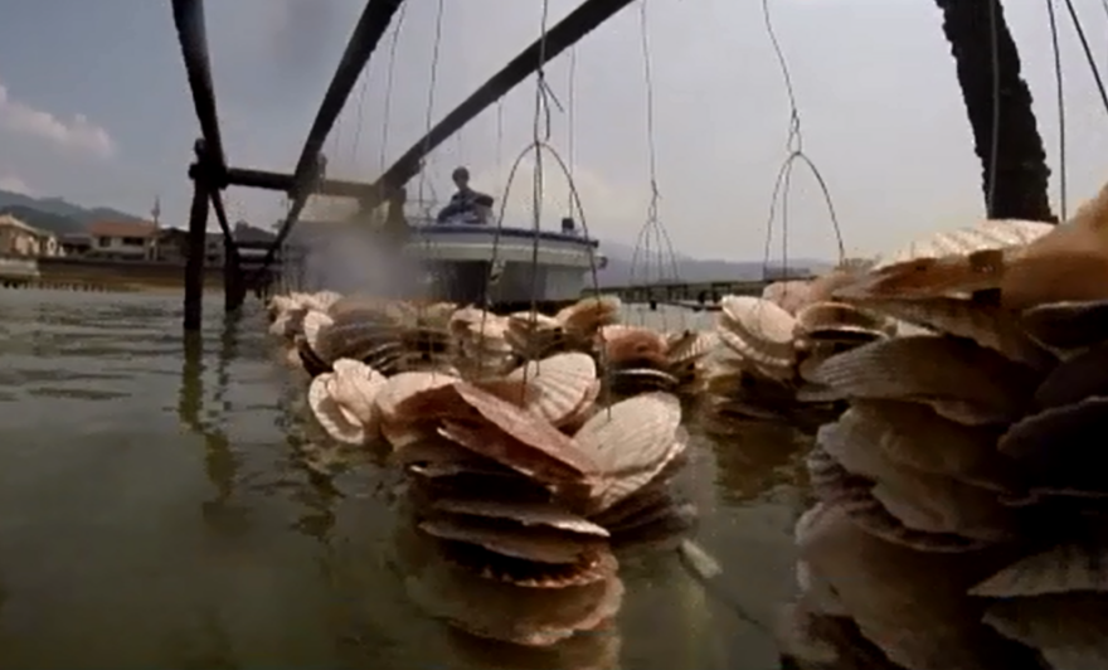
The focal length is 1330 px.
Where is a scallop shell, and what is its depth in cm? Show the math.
Location: (929, 375)
Opposite edges: (808, 373), (1033, 386)
Size in pixels = sqrt((1033 - 808)^2 + (386 - 373)^2) = 225 px
True size ≈ 10.5 cm
Depth = focal length * true size / size in pixels = 1330 * 10.5 / 225 = 62.1 cm
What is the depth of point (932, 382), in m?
0.619
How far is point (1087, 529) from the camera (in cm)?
59.7
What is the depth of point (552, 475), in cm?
66.7
